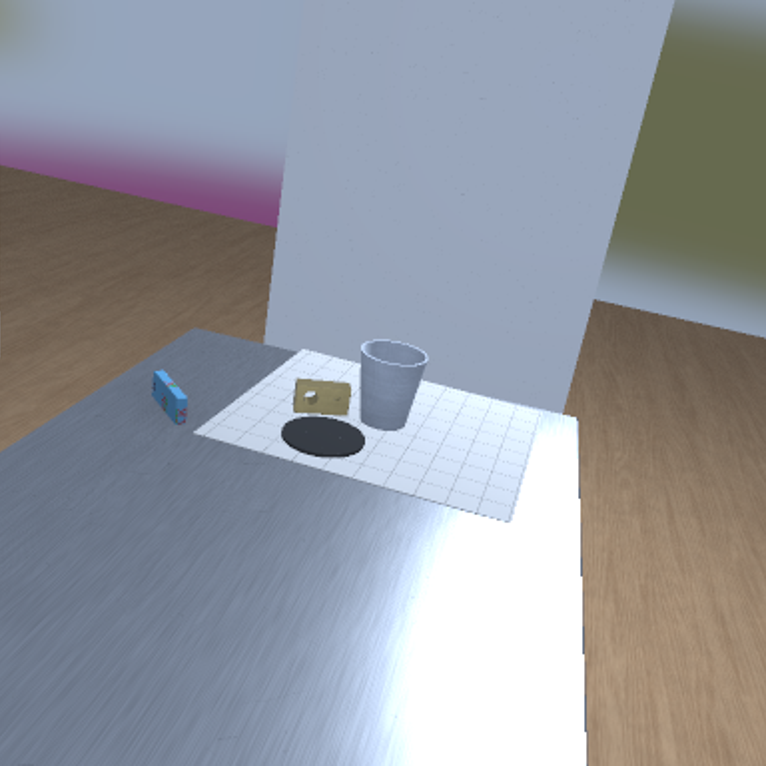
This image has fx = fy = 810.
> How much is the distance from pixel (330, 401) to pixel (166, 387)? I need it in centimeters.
17.8
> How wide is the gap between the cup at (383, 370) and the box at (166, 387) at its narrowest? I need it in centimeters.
18.9
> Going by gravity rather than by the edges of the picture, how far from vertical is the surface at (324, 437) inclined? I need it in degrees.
90
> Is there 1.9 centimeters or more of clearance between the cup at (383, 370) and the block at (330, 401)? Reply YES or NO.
NO.
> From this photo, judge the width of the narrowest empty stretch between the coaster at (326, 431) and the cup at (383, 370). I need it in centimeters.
2.0
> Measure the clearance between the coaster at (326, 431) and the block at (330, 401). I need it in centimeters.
1.4
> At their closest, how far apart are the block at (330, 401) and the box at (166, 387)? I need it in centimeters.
12.3
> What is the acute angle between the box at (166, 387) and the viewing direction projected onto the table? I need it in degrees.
36
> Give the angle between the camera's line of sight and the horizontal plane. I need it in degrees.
22
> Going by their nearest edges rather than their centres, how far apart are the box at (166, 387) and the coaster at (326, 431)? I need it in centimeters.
9.8
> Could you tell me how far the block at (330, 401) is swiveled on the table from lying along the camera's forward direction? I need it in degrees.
77
